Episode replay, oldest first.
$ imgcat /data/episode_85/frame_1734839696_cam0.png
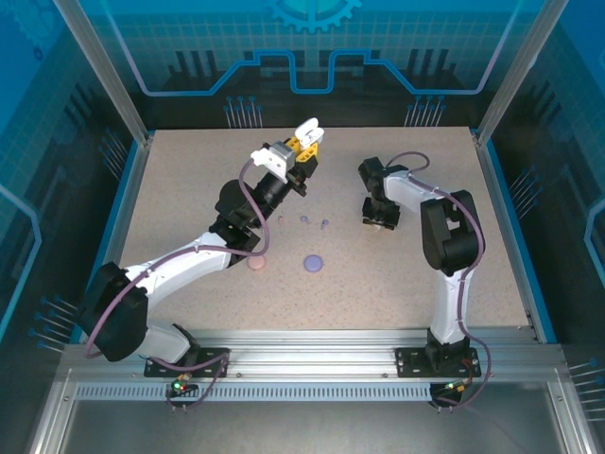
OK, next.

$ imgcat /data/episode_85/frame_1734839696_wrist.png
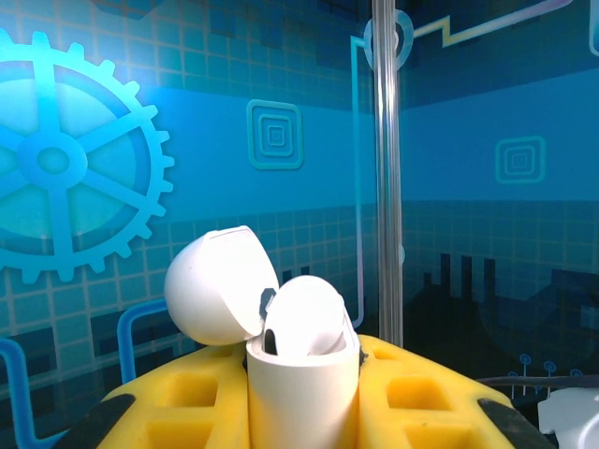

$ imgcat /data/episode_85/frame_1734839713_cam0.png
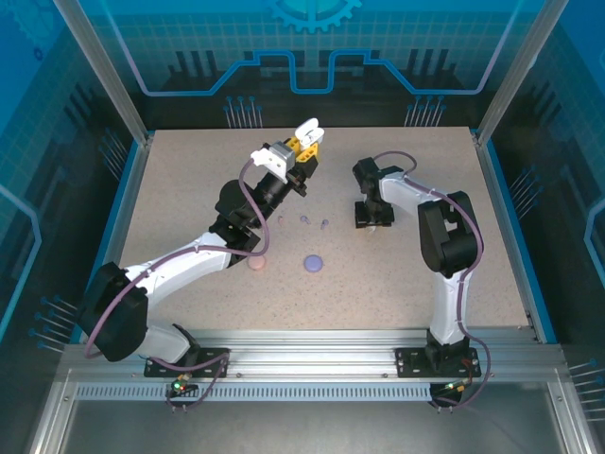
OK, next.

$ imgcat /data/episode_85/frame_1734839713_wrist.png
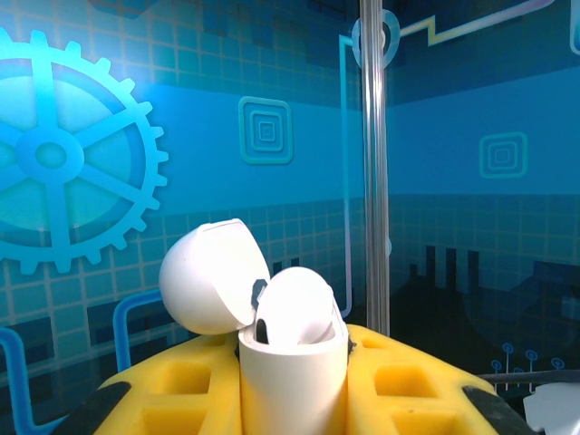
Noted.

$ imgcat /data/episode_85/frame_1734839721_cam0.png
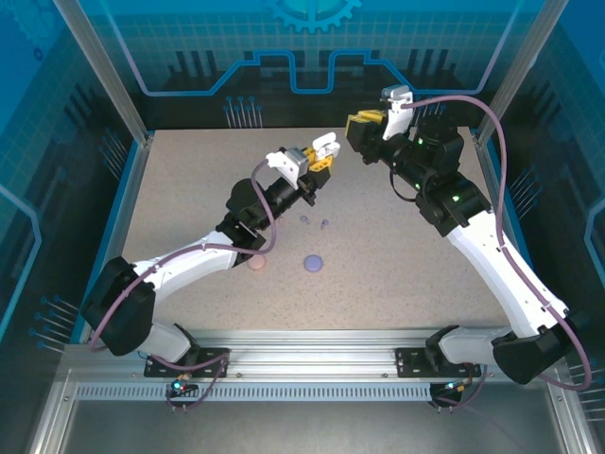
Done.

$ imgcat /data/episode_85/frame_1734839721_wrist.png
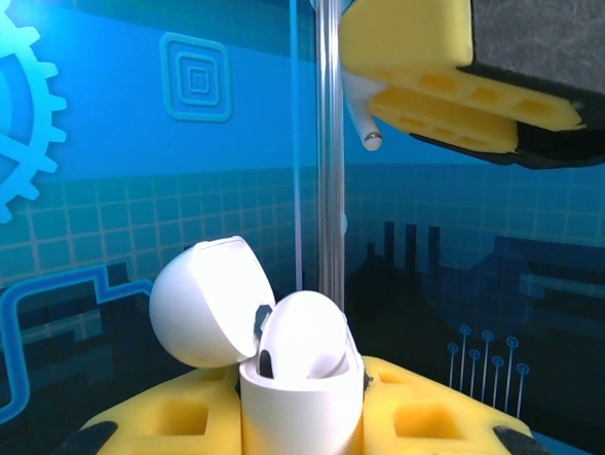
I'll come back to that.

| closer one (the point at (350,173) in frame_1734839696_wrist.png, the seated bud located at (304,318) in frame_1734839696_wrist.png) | seated bud located at (304,318) in frame_1734839696_wrist.png |
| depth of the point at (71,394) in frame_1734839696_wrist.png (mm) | 449 |
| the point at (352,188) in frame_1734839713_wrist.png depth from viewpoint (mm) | 776 |
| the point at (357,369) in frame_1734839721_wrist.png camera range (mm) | 64 |
